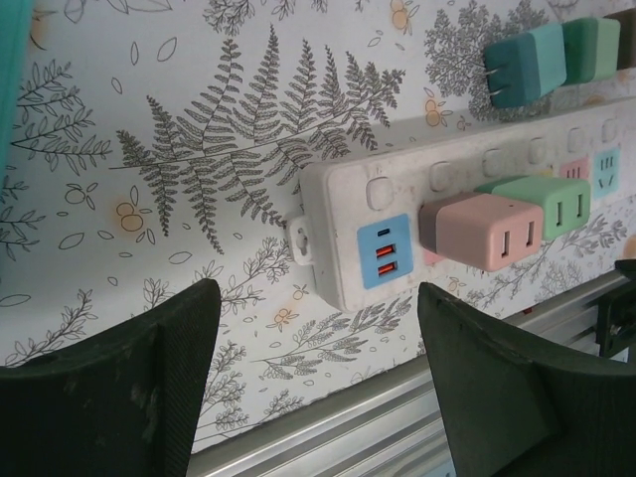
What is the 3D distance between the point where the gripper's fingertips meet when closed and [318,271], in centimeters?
5.9

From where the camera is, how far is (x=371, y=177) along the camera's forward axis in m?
0.191

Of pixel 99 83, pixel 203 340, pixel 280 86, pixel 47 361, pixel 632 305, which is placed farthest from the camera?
pixel 632 305

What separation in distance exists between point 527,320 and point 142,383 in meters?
0.338

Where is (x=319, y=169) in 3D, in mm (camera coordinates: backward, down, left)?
(-184, -33, -3)

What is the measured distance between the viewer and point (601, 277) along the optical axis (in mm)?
384

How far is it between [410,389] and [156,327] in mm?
233

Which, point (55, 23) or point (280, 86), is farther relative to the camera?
point (280, 86)

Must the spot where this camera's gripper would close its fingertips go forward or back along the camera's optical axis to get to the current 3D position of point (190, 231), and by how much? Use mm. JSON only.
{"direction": "forward", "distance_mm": 37}

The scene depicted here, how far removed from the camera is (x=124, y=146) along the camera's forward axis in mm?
166

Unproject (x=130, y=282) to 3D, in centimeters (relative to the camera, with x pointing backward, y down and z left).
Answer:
(-17.8, 2.0, 8.4)

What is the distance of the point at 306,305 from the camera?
0.224 metres

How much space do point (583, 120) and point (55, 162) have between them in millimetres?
314

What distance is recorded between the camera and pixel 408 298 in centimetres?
26.1

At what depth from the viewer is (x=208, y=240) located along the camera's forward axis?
0.626 feet

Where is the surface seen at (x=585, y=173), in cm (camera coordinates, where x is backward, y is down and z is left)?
(-27.8, -4.7, -19.6)

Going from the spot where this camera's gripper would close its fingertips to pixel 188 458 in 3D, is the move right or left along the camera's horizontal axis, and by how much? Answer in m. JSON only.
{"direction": "left", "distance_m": 0.039}

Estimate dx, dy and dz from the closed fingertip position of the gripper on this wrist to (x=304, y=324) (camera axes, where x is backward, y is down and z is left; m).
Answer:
(-0.077, 0.031, 0.007)

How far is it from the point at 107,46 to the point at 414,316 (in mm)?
230

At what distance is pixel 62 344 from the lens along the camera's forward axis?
169mm

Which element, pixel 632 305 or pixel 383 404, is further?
pixel 632 305

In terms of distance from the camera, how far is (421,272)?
22.0 centimetres

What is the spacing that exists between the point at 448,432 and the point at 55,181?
0.171 meters

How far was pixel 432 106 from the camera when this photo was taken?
0.240m

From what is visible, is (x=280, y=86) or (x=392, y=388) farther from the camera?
(x=392, y=388)

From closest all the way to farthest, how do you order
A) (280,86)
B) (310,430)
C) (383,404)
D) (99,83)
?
(99,83)
(280,86)
(310,430)
(383,404)

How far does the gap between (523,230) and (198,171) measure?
15.5cm
